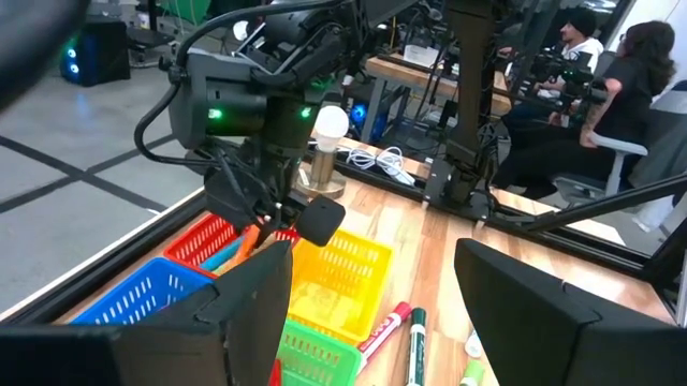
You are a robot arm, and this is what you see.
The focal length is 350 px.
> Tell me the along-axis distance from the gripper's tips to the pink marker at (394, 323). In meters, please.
0.229m.
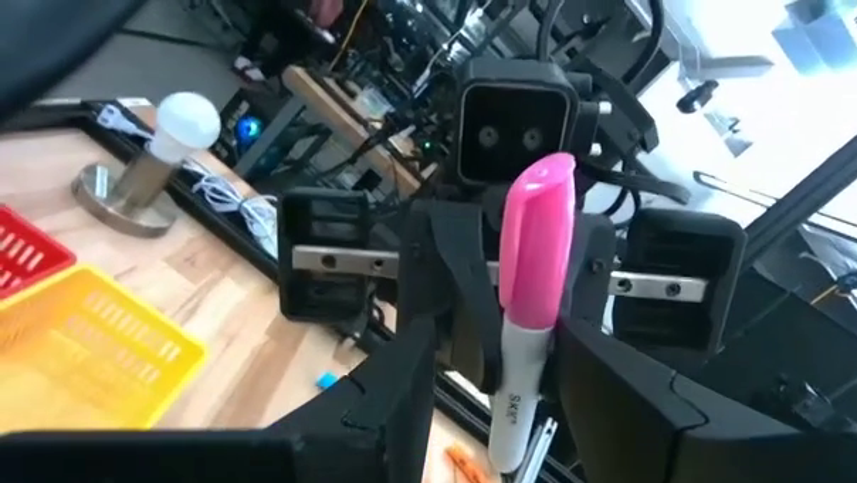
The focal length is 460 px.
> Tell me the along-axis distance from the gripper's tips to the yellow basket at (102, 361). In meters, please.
0.206m.
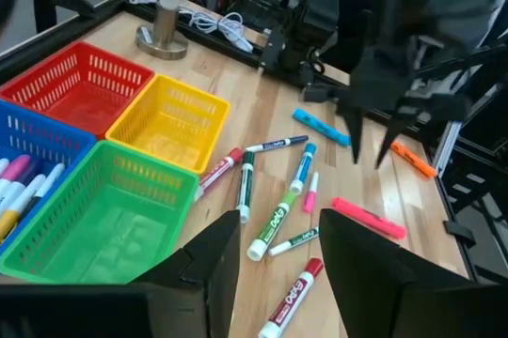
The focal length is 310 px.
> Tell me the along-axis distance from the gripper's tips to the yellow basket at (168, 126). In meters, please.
0.347m.
